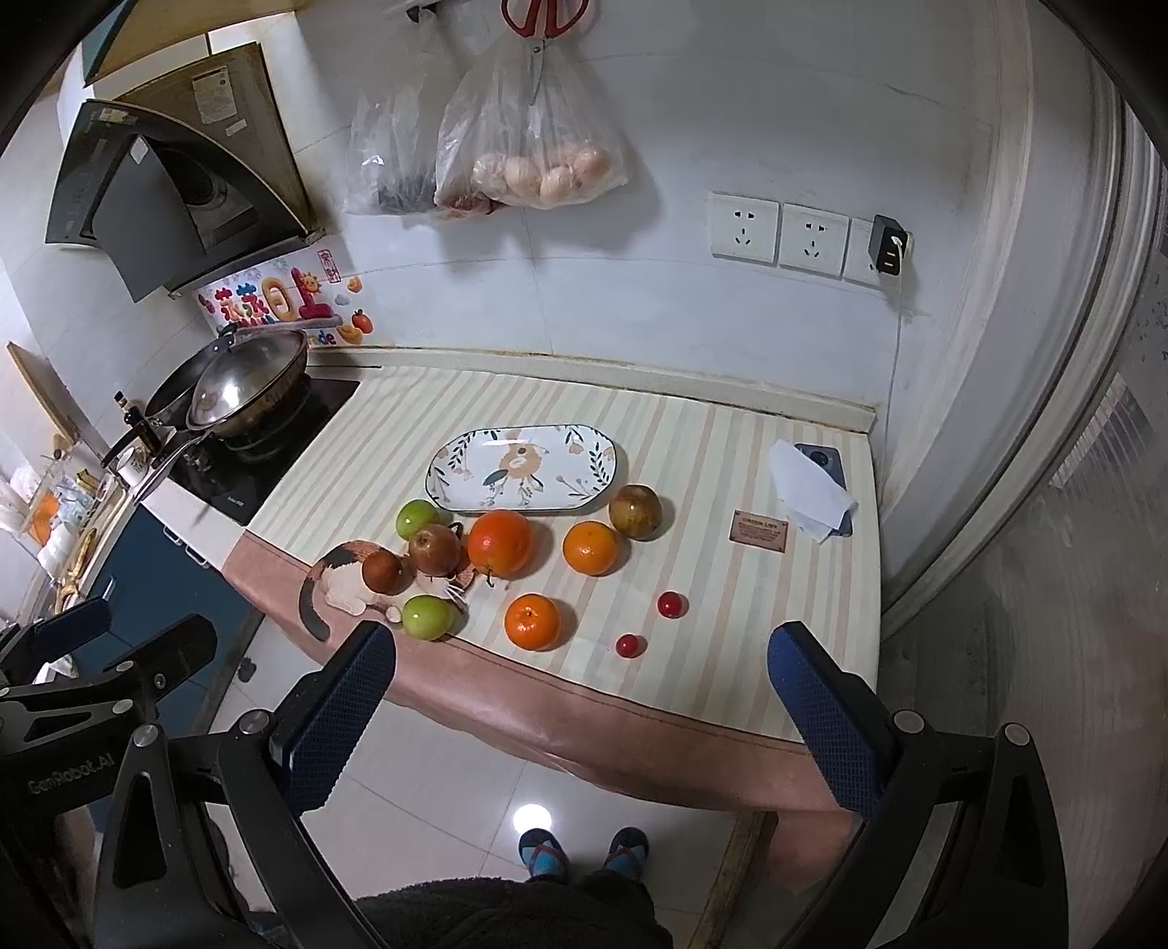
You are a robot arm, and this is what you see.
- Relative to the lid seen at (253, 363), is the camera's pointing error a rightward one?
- Yes
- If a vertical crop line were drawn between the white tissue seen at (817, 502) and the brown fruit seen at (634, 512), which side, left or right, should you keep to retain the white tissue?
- Right
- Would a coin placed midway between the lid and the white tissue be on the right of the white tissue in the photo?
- No
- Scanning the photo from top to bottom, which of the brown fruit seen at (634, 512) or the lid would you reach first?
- The lid
